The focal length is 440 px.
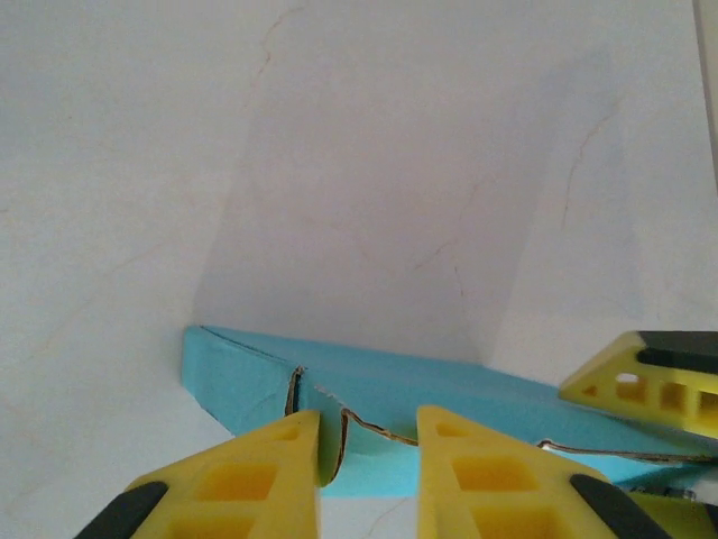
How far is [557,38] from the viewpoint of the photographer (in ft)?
1.215

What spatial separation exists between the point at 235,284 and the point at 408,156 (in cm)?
13.8

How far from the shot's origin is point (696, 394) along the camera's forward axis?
14.5 centimetres

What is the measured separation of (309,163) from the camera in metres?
0.246

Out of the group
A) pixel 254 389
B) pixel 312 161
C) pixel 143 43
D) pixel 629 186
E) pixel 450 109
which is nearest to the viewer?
pixel 254 389

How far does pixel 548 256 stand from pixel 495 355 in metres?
0.096

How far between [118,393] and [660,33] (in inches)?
23.23

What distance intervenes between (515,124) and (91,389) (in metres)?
0.323

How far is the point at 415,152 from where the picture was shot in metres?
0.286

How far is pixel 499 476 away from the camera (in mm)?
72

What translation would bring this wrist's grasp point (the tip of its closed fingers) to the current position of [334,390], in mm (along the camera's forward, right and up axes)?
(5, -7, 8)

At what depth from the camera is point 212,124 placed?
0.721ft

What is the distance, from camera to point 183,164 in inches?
8.34

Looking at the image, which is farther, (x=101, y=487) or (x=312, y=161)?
(x=312, y=161)

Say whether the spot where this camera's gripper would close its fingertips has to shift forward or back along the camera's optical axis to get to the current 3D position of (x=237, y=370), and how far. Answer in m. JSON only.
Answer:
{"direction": "forward", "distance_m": 0.057}

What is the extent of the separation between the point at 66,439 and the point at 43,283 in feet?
0.216

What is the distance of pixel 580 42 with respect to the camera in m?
0.388

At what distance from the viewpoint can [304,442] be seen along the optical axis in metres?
0.076

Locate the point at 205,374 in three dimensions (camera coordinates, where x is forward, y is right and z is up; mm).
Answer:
(181, -63, -43)

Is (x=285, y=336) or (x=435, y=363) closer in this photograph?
(x=285, y=336)

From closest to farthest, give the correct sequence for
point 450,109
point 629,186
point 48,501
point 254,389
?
1. point 254,389
2. point 48,501
3. point 450,109
4. point 629,186

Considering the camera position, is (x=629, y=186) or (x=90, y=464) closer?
(x=90, y=464)

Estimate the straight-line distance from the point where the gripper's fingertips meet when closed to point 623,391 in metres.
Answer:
0.118

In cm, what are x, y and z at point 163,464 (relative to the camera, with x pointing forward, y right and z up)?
(20.1, -9.0, -9.0)

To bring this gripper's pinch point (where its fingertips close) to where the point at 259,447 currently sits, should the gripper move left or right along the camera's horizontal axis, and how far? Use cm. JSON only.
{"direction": "left", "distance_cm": 1.8}

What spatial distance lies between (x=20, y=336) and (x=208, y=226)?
0.290 ft

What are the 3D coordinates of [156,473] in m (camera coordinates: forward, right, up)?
(0.067, -0.031, -0.031)
